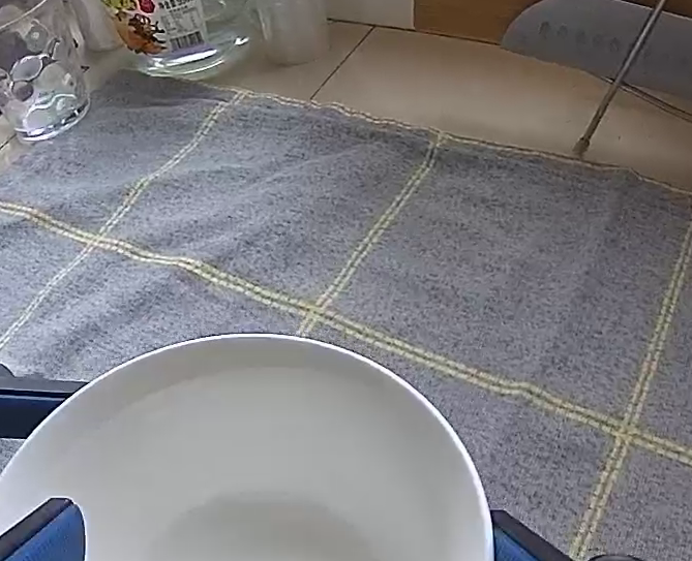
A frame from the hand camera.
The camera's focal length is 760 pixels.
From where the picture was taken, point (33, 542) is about 10.8 cm away.
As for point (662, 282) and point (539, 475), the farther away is point (662, 282).
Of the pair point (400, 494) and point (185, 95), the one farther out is point (185, 95).
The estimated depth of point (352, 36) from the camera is 55.4 cm.
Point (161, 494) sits 16.3 cm from the camera.
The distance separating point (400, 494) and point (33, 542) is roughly 7.1 cm.
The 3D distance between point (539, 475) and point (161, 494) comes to 18.3 cm.
